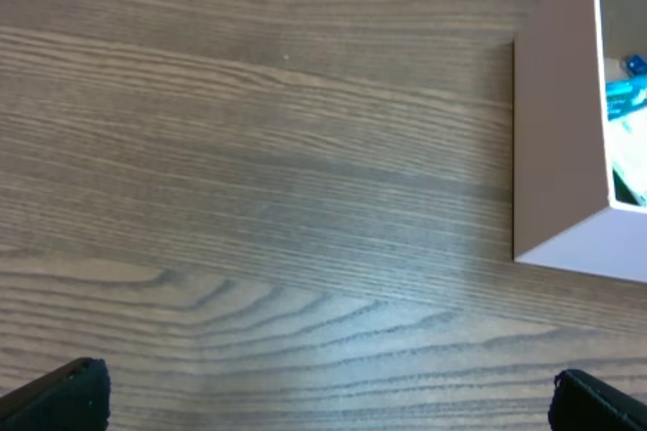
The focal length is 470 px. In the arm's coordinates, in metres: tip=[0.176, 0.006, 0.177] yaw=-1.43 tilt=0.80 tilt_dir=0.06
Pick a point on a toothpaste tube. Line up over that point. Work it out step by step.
Toothpaste tube: pixel (636, 92)
Spot straight below the gripper: (295, 387)
Offset right in the picture ~ 0.214 m
Offset up in the picture ~ 0.184 m
Picture right, in the arm's axes = (cos(yaw), sin(yaw)) = (cos(-1.43), sin(-1.43)) = (0.140, -0.990)
Picture up, in the arm's axes = (-sin(yaw), cos(yaw)) = (0.990, 0.140)
Move = offset right * picture right + offset up * picture up = 0.214 * (0.140, -0.990) + 0.184 * (0.990, 0.140) = (0.212, -0.186) m
New position = tip + move = (0.176, 0.006) + (0.212, -0.186) = (0.388, -0.180) m
Distance to move = sqrt(0.212**2 + (-0.186)**2) = 0.282 m
Lined up before moving (within 0.02 m)? 0.282 >= 0.02, so no
